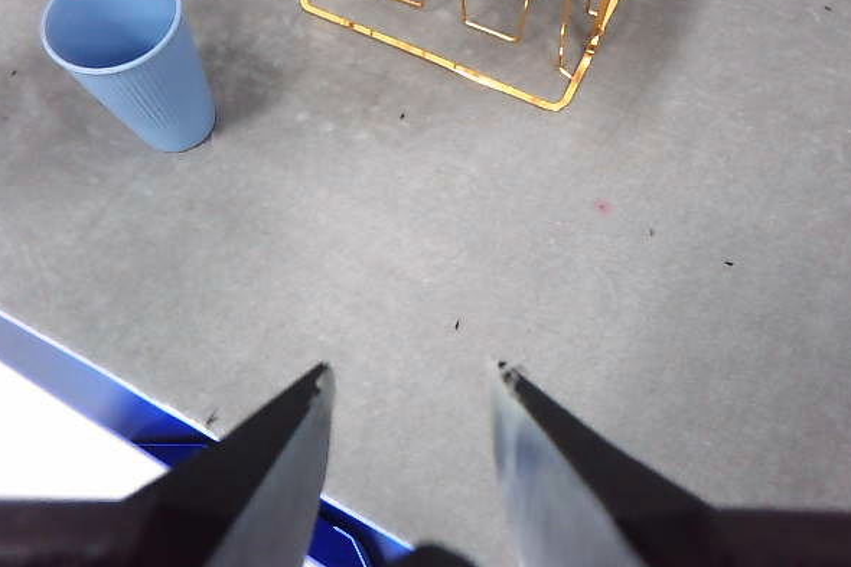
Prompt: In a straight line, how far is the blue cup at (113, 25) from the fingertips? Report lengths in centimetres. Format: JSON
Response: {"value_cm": 39.5}

